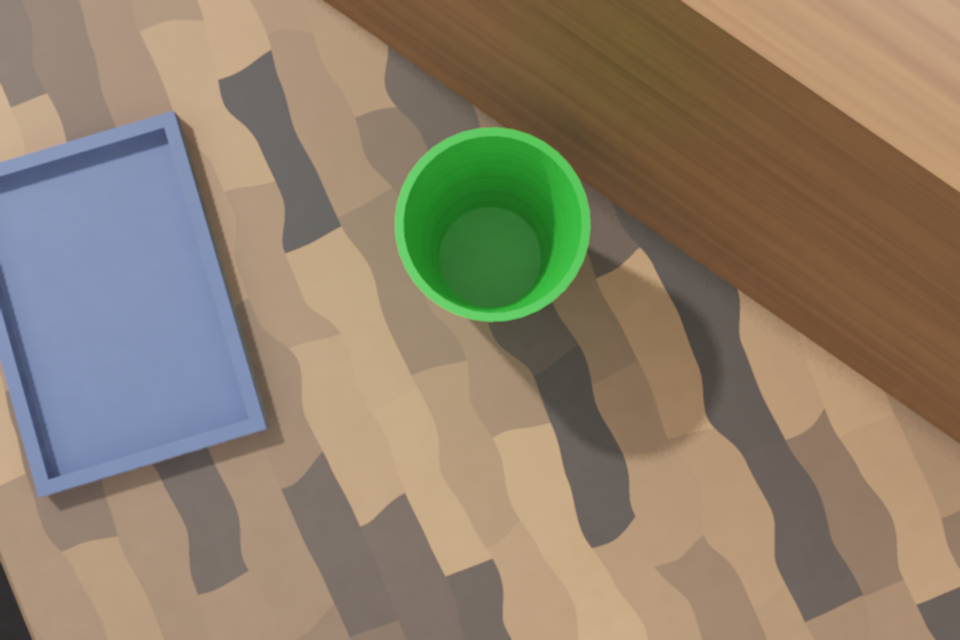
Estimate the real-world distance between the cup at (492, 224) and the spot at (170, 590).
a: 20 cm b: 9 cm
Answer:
a
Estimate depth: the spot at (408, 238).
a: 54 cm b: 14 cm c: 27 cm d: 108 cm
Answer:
a
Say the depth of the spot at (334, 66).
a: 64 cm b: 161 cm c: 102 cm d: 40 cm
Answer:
a
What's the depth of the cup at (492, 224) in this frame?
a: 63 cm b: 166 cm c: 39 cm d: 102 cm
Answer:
a
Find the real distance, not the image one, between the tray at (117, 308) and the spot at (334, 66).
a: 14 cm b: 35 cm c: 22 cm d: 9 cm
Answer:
a
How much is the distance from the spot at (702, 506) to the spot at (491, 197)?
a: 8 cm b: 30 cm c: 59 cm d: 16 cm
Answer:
d
